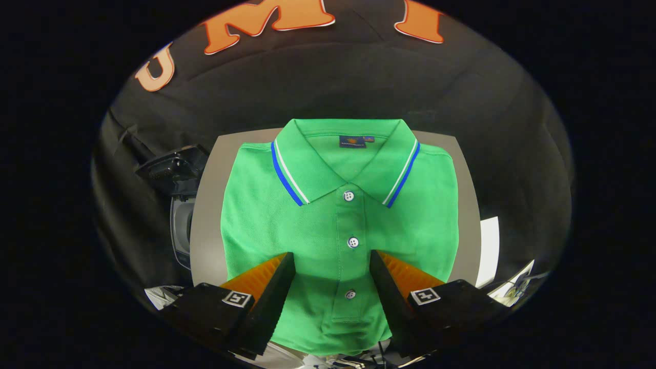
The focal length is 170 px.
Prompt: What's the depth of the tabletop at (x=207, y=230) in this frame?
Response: Roughly 17.4 centimeters from the viewpoint.

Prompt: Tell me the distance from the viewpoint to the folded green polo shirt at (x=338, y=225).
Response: 14.6 centimeters.

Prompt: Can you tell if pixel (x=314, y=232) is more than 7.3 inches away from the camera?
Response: nope

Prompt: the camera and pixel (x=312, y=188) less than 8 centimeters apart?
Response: nope

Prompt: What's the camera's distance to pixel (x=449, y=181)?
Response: About 17.4 centimeters.

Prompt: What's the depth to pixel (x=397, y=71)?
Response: Maybe 36.2 centimeters.

